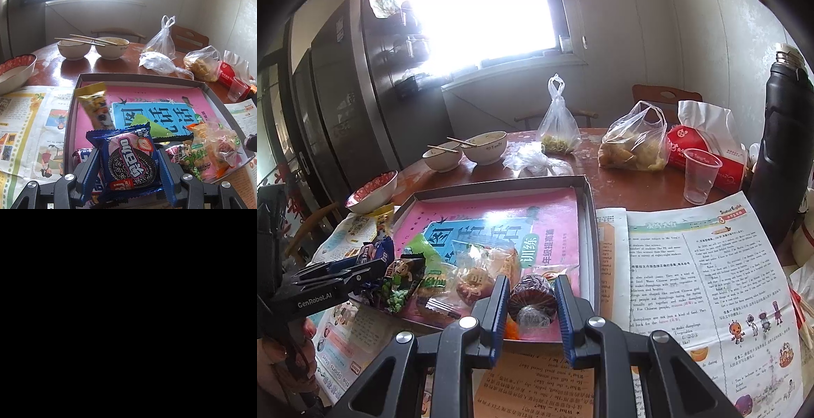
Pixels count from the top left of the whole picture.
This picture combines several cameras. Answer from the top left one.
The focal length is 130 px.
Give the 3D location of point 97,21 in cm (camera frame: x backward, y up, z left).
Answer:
(-102.0, 75.5, 28.1)

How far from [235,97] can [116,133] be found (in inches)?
18.07

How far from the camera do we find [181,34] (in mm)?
1012

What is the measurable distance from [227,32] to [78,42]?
3.832 feet

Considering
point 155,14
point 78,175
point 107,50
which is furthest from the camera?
point 155,14

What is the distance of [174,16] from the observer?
1.179 feet

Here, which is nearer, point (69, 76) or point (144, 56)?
point (69, 76)

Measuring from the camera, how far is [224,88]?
424 mm

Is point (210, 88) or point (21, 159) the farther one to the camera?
point (210, 88)

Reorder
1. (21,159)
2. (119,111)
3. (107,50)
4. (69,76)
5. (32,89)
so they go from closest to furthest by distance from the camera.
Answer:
(21,159) → (119,111) → (32,89) → (69,76) → (107,50)

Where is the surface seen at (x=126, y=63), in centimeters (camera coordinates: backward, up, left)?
(-40.9, 13.0, 0.7)

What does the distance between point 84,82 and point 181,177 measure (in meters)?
0.231

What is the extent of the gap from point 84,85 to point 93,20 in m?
1.078

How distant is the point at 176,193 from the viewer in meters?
0.062

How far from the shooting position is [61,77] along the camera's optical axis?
0.301 meters

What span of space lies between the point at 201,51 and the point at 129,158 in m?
0.492

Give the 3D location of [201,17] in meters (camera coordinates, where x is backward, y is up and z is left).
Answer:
(-1.030, 0.940, -0.759)

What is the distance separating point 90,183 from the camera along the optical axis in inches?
3.01

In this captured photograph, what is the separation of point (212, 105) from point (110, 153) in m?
0.277

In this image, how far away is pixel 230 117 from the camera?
0.225 m

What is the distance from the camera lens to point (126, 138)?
0.368 ft

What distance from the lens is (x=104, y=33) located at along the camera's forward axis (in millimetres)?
1090
